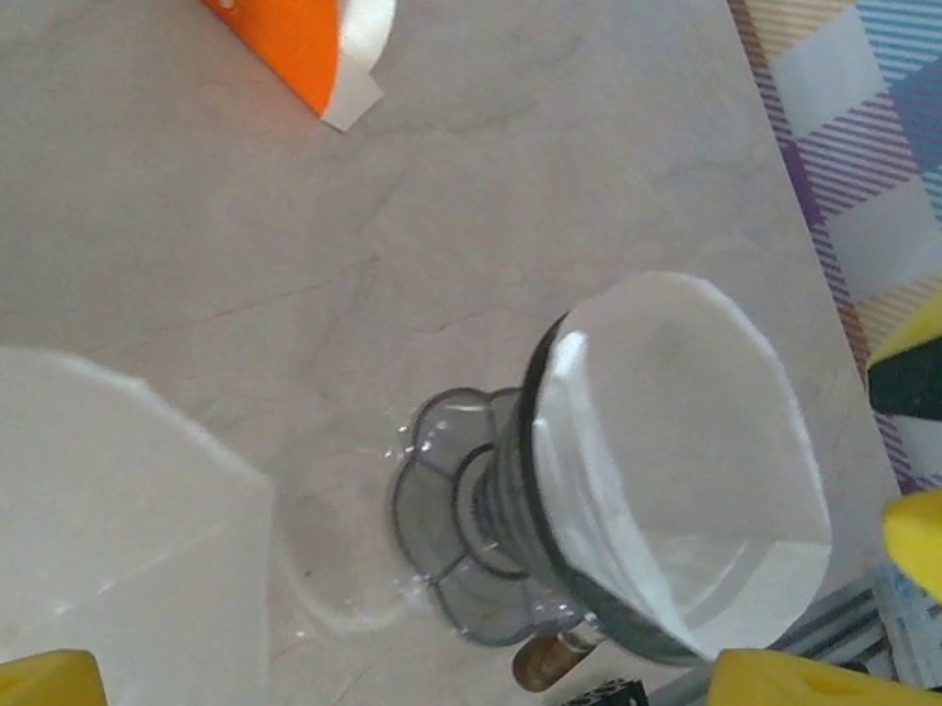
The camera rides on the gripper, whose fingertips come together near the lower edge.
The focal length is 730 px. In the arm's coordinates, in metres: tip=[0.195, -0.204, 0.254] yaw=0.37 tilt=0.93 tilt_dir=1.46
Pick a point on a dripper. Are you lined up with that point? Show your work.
Dripper: pixel (511, 524)
Going straight down, the gripper lands at: (242, 684)
Gap right in the picture ≈ 0.080 m
Gap up in the picture ≈ 0.041 m
Picture right, in the arm's axes = (cos(yaw), sin(yaw)) = (cos(0.37), sin(0.37)) = (0.932, 0.362)
Picture up, in the arm's axes = (-sin(yaw), cos(yaw)) = (-0.362, 0.932)
Move = gap right · picture right + gap up · picture up = 0.080 · (0.932, 0.362) + 0.041 · (-0.362, 0.932) = (0.060, 0.067) m
New position = tip + move = (0.195, -0.204) + (0.060, 0.067) = (0.255, -0.137) m
Distance to move = √(0.060² + 0.067²) = 0.090 m
Lined up (within 0.02 m)? 0.090 ≥ 0.02, so no
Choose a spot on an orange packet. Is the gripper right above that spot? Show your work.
Orange packet: pixel (281, 19)
Going straight down, the gripper lands at: (242, 684)
Gap right in the picture ≈ 0.047 m
Gap up in the picture ≈ 0.317 m
Picture right, in the arm's axes = (cos(yaw), sin(yaw)) = (cos(0.37), sin(0.37)) = (0.932, 0.362)
Picture up, in the arm's axes = (-sin(yaw), cos(yaw)) = (-0.362, 0.932)
Move = gap right · picture right + gap up · picture up = 0.047 · (0.932, 0.362) + 0.317 · (-0.362, 0.932) = (-0.071, 0.312) m
New position = tip + move = (0.195, -0.204) + (-0.071, 0.312) = (0.124, 0.108) m
Distance to move = √((-0.071)² + 0.312²) = 0.320 m
Lined up (within 0.02 m)? 0.320 ≥ 0.02, so no
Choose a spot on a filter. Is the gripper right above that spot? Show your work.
Filter: pixel (671, 448)
Going straight down, the gripper lands at: (242, 684)
Gap right in the picture ≈ 0.142 m
Gap up in the picture ≈ 0.070 m
Picture right, in the arm's axes = (cos(yaw), sin(yaw)) = (cos(0.37), sin(0.37)) = (0.932, 0.362)
Picture up, in the arm's axes = (-sin(yaw), cos(yaw)) = (-0.362, 0.932)
Move = gap right · picture right + gap up · picture up = 0.142 · (0.932, 0.362) + 0.070 · (-0.362, 0.932) = (0.107, 0.117) m
New position = tip + move = (0.195, -0.204) + (0.107, 0.117) = (0.302, -0.087) m
Distance to move = √(0.107² + 0.117²) = 0.159 m
Lined up (within 0.02 m)? 0.159 ≥ 0.02, so no
